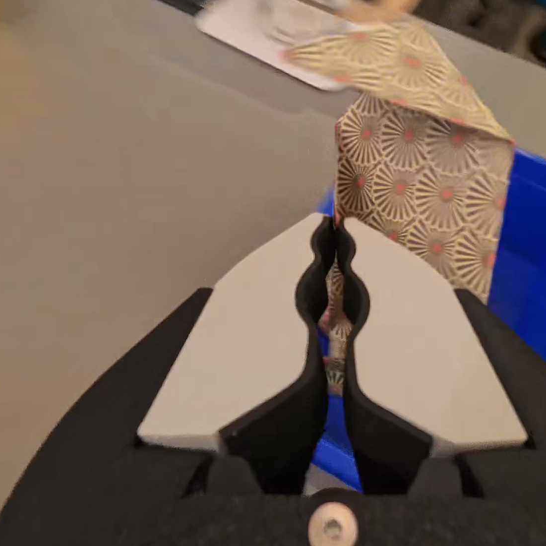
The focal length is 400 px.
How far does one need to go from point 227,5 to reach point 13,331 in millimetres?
485

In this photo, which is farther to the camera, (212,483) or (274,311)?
(274,311)

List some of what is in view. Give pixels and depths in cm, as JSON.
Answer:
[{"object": "shiny metal screw", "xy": [333, 530], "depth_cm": 5.2}, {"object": "folded paper", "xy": [420, 169], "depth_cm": 13.0}]

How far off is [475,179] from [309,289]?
0.245ft

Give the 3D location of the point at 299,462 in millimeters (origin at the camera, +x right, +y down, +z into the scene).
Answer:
(25, 149, 322)

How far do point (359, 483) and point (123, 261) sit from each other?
29.2cm

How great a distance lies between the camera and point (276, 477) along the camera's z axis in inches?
12.65

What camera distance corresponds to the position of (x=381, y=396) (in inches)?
2.70

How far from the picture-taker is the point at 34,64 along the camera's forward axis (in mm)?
541

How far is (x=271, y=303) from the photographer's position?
9.1cm

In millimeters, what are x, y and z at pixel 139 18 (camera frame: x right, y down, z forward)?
(-174, -347, 568)

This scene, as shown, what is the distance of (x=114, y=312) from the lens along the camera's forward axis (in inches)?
15.66

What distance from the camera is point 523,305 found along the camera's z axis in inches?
13.89

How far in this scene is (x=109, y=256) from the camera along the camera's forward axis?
1.385 ft

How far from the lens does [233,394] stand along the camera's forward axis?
0.239 feet

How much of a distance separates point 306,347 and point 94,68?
0.571m
